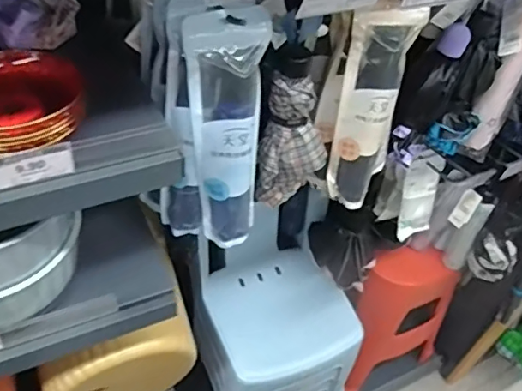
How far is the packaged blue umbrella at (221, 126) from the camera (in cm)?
62.9
